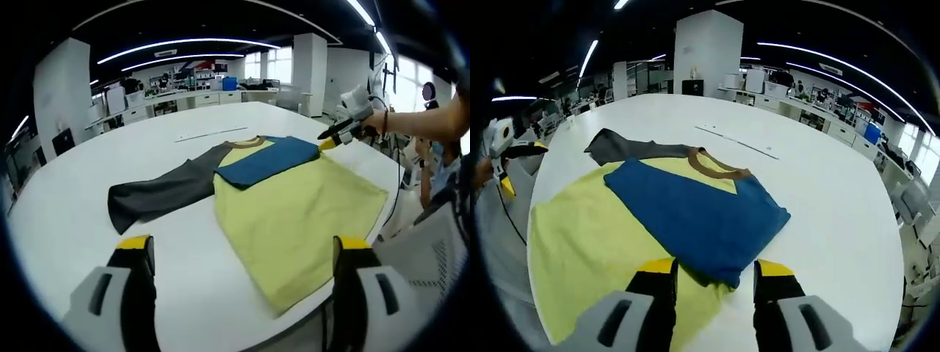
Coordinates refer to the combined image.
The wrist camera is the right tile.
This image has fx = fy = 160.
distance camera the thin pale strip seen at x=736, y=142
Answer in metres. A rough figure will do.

Around 0.41m.

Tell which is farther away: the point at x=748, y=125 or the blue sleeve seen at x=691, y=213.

That would be the point at x=748, y=125.

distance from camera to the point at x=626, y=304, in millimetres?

The camera is 47mm from the point at x=626, y=304.

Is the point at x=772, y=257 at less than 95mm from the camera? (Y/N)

N

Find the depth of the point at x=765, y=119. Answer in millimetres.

It's 665mm away.

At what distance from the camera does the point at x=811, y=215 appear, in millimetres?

220mm or so.

